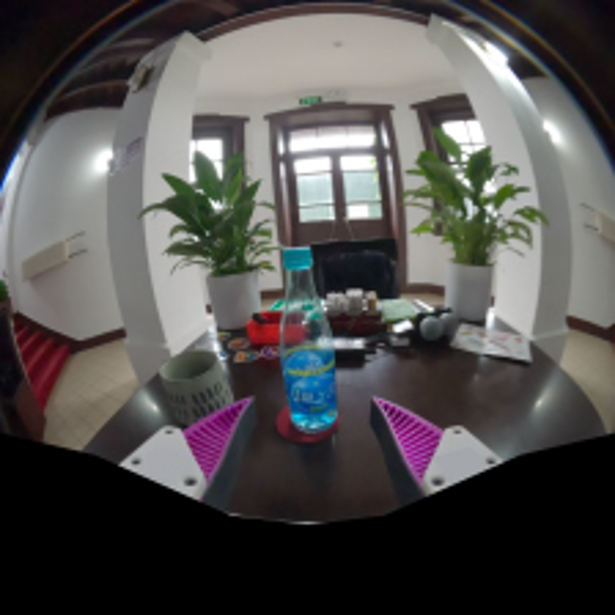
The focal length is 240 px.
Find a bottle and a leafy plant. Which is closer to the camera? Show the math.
Bottle: at (306, 341), depth ≈ 24.7 cm
Leafy plant: at (465, 193), depth ≈ 50.6 cm
Comparison: 24.7 < 50.6
Answer: bottle
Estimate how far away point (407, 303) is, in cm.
64.3
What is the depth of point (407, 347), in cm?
48.0
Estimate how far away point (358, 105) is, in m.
2.438
